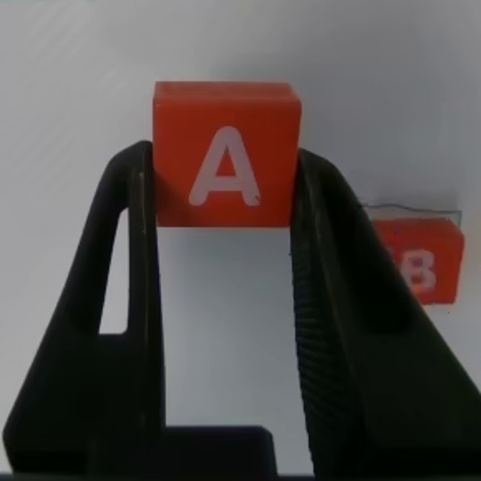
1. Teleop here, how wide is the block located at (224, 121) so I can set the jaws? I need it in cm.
Roughly 2.9 centimeters
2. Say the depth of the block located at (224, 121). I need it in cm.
Roughly 10.9 centimeters
